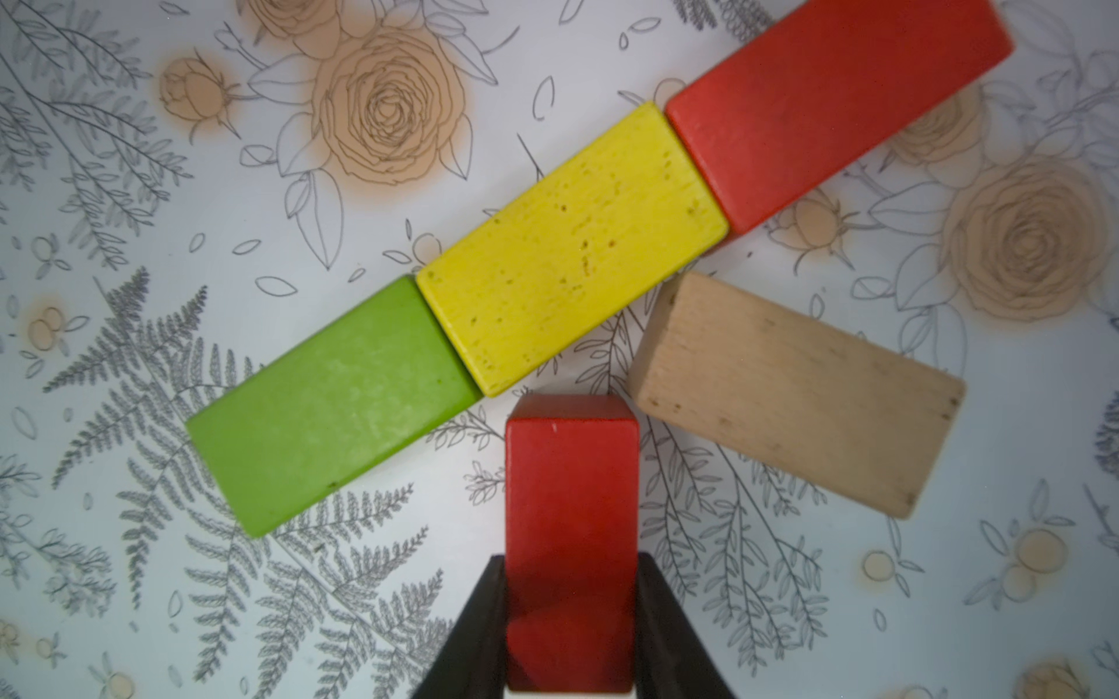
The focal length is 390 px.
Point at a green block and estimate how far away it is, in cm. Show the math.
Position in the image: (331, 406)
Opposite edges: (215, 479), (444, 336)
Apparent size = sqrt((444 - 215)^2 + (479 - 336)^2) = 270 px
Actual size ≈ 6.1 cm
Depth = focal length * actual size / apparent size = 390 * 6.1 / 270 = 8.8 cm
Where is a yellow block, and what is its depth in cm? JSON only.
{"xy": [573, 248], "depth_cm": 8.1}
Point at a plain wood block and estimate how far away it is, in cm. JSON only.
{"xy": [793, 393], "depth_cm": 8.1}
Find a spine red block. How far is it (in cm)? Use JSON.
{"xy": [835, 103], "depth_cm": 7.7}
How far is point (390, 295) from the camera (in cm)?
8.3
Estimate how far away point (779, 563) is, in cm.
11.1
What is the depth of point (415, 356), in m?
0.084
